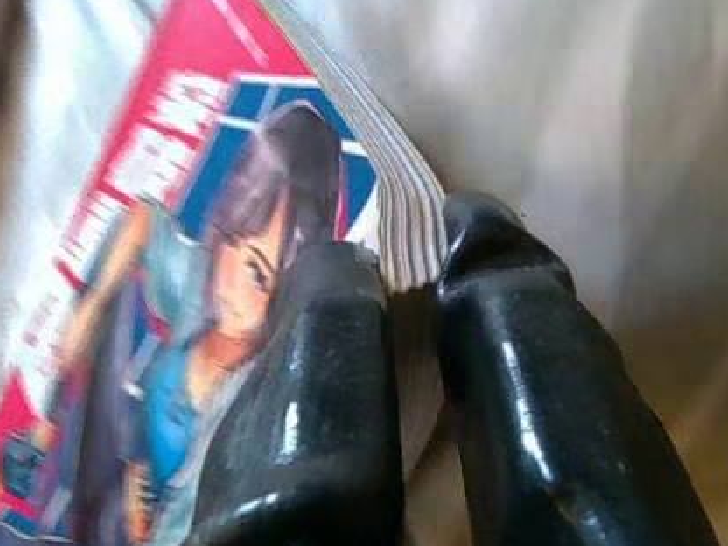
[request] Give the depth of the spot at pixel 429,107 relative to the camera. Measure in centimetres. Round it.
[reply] 14
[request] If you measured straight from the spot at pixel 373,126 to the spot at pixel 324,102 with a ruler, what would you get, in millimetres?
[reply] 16
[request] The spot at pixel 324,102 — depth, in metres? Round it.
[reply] 0.15
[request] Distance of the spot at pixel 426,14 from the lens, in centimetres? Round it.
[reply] 15
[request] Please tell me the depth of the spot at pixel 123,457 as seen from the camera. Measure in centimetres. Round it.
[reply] 17
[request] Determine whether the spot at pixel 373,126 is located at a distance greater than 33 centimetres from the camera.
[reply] No.
